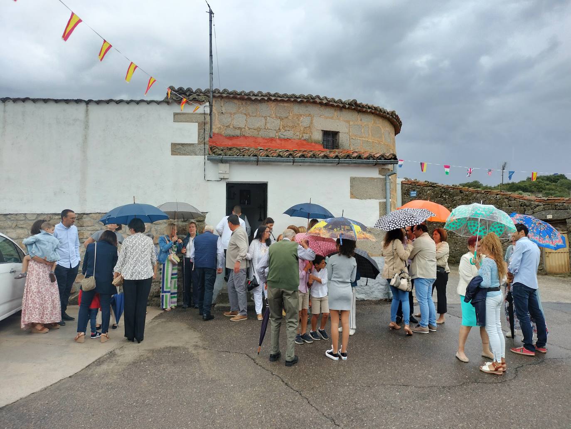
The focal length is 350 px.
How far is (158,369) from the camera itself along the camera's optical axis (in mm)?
4047

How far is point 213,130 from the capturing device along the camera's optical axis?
34.0 feet

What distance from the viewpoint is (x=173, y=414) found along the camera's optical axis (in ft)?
10.1

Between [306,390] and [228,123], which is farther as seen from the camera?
[228,123]

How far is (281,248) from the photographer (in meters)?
4.31

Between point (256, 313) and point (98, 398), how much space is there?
3.29 m

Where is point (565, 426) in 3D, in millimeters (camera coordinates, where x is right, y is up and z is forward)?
(2375, -1792, 2953)

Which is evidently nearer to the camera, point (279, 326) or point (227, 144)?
point (279, 326)

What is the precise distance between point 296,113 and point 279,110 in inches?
22.6

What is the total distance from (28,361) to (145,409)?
2118mm

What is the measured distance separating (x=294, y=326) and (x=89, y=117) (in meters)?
6.24

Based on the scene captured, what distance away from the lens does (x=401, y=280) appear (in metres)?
5.19

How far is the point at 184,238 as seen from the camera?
721cm

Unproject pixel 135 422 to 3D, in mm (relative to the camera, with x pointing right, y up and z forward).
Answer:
(-1277, -1763, 2963)

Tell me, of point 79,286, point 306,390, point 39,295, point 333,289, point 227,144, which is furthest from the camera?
point 227,144

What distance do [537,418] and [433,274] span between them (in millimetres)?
2420

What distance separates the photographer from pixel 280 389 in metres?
3.55

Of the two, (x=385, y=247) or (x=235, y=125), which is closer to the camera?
(x=385, y=247)

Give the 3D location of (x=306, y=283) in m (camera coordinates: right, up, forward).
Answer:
(0.30, -1.00, 5.04)

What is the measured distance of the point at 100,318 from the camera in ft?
20.4

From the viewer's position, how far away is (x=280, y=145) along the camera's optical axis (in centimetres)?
1052

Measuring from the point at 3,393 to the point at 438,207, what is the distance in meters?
6.80

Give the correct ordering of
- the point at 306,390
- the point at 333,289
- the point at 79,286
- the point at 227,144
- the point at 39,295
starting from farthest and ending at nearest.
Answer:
1. the point at 227,144
2. the point at 79,286
3. the point at 39,295
4. the point at 333,289
5. the point at 306,390
